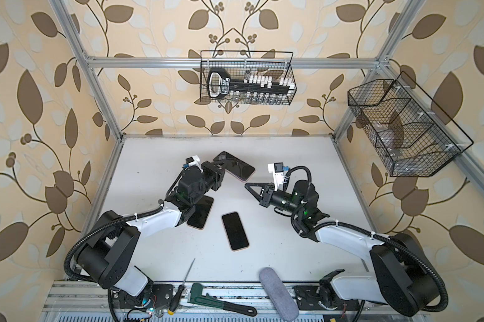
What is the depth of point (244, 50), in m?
0.906
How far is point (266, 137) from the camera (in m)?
1.212
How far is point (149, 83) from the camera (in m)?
1.025
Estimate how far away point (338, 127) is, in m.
1.199
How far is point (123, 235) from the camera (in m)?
0.455
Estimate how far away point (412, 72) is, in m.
0.787
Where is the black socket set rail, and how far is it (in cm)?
(220, 84), 85.1 cm
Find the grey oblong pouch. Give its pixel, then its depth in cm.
(277, 290), 73.3 cm
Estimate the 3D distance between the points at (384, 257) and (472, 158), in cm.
42.7
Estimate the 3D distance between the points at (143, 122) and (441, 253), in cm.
127.6
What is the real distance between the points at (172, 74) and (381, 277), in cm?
95.5
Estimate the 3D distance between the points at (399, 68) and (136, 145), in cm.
119.7
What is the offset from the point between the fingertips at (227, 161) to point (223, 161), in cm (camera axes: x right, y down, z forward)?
-1.5, -0.1, -1.1
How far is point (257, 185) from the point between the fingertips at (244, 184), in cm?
5.2
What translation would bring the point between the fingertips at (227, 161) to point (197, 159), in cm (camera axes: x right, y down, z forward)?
-10.8, -0.8, -1.1
